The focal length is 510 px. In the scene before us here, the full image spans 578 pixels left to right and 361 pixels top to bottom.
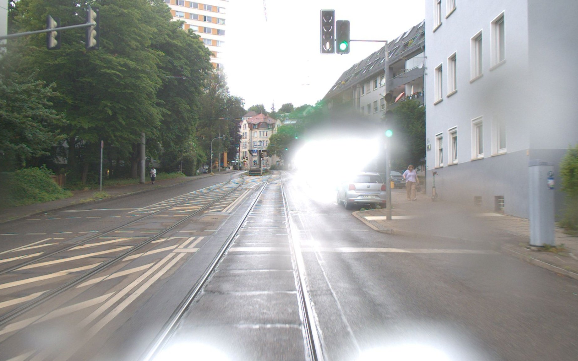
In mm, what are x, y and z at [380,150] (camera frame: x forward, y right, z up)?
(45673, 8235, 2582)

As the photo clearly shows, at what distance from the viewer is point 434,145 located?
24072mm

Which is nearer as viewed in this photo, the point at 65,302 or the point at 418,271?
the point at 65,302

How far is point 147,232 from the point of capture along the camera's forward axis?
1423 centimetres

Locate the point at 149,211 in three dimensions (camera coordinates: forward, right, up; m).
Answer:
(21.27, -5.86, -1.22)

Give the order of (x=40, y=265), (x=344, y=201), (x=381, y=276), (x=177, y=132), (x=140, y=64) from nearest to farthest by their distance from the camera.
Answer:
(x=381, y=276)
(x=40, y=265)
(x=344, y=201)
(x=140, y=64)
(x=177, y=132)

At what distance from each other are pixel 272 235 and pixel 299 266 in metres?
4.16

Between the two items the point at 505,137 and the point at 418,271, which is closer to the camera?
the point at 418,271

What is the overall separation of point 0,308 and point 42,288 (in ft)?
3.66

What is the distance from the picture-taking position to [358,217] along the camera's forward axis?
17201mm

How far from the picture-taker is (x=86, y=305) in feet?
21.4

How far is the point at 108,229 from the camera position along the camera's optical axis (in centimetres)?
1504

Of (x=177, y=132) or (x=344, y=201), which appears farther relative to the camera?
(x=177, y=132)

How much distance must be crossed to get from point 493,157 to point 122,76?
23939 mm

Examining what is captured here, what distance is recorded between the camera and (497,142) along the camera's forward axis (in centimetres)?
1749

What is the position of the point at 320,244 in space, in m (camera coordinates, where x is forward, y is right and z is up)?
(11.62, 0.71, -1.39)

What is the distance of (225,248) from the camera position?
1074 cm

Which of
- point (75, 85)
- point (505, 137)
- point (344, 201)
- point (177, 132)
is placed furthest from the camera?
point (177, 132)

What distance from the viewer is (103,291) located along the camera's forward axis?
23.5 ft

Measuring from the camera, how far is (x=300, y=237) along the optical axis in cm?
1281

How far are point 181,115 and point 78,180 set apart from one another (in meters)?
13.3

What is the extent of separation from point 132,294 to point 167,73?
129ft

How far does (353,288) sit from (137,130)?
1145 inches
